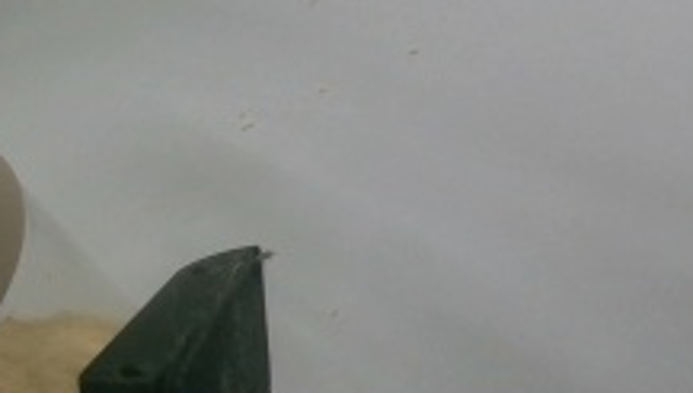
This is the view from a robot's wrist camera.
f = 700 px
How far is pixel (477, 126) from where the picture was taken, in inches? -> Approx. 9.0 in.
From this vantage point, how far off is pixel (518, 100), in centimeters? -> Approx. 23.0 cm.
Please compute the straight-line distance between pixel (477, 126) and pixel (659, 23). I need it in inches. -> Approx. 3.1 in.
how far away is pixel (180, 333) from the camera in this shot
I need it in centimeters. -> Approx. 7.7 cm.
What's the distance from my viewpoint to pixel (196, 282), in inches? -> Approx. 3.6 in.
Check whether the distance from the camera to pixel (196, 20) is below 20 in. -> Yep.
